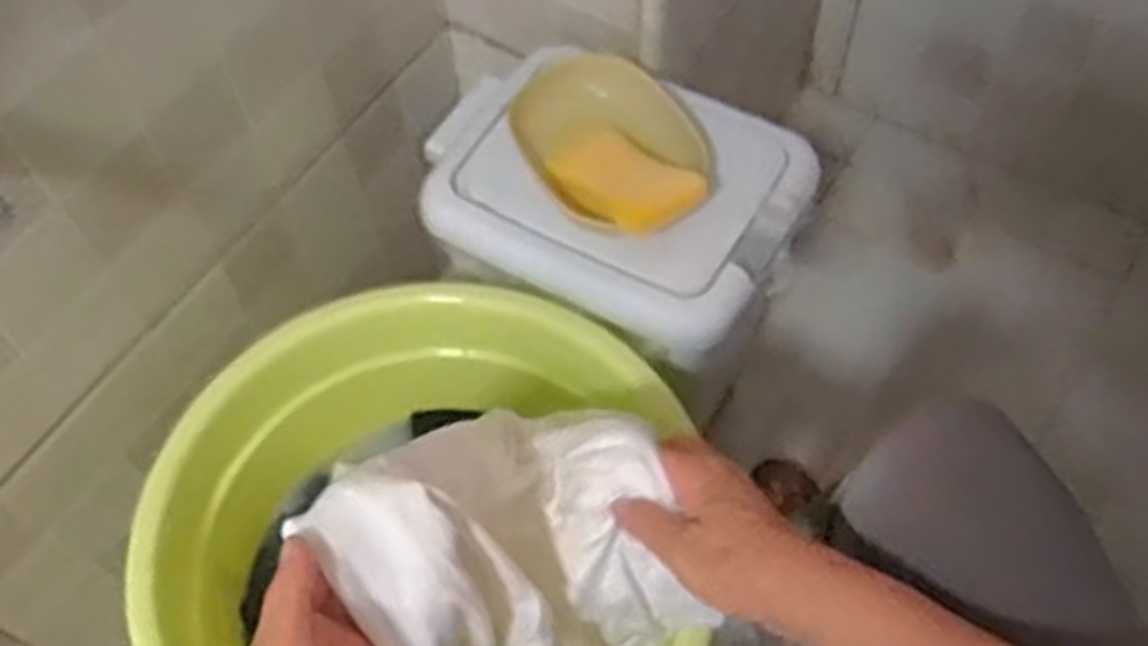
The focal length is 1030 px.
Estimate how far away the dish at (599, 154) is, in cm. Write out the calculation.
Opposite edges: (549, 63), (676, 223)
Real size ≈ 14.0 cm
Size in pixels = √((676 - 549)² + (223 - 63)²) = 204 px
Depth = focal length · real size / size in pixels = 1030 · 14.0 / 204 = 70.7 cm
